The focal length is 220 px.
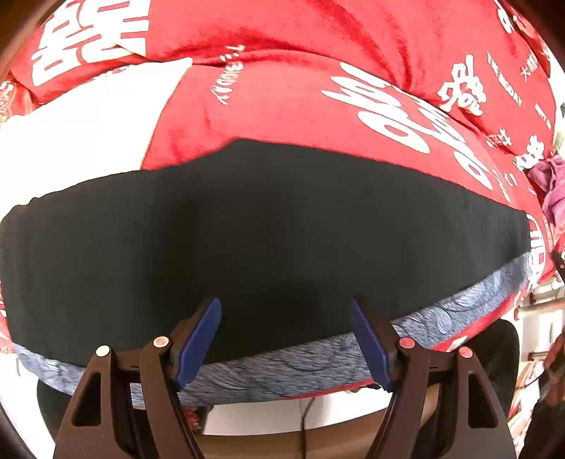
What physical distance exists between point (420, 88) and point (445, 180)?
33.3 cm

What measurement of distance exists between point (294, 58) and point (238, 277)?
0.41m

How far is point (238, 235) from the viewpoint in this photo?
5.75 inches

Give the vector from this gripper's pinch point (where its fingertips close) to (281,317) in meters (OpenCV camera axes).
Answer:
(-0.002, 0.014, 0.004)

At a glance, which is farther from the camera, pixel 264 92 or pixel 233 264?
pixel 264 92

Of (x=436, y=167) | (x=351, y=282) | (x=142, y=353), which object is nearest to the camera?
(x=142, y=353)

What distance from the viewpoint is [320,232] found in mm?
160

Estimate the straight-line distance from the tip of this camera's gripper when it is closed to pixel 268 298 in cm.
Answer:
1.2

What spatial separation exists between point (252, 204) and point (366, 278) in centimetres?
10.2

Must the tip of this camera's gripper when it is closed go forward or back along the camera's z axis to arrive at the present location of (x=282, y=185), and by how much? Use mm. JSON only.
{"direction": "forward", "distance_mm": 35}

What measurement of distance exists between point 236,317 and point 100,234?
12.2 centimetres

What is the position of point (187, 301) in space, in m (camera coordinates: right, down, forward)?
(-0.061, 0.038, 0.126)

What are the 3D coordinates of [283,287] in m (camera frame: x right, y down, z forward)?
(-0.001, 0.031, 0.141)

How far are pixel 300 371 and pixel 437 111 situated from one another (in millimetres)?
623

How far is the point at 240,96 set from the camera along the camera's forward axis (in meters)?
0.26

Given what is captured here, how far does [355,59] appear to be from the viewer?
0.31 m

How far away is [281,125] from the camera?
0.738 ft

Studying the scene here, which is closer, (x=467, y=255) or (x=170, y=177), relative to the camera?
(x=170, y=177)

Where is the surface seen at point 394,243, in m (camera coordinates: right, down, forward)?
(0.095, 0.002, 0.172)

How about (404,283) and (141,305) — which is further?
(404,283)

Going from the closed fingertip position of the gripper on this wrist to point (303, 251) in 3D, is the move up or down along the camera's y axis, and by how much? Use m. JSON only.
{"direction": "up", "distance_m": 0.027}

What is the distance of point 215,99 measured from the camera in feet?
0.83

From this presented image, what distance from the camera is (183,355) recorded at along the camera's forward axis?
6.6 cm

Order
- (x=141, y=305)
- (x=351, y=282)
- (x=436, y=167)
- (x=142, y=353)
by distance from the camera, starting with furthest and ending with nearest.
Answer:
(x=436, y=167) > (x=351, y=282) > (x=141, y=305) > (x=142, y=353)

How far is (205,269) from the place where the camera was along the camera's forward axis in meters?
0.13

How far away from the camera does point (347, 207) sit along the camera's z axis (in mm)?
173

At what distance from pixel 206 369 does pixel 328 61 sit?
0.49 m
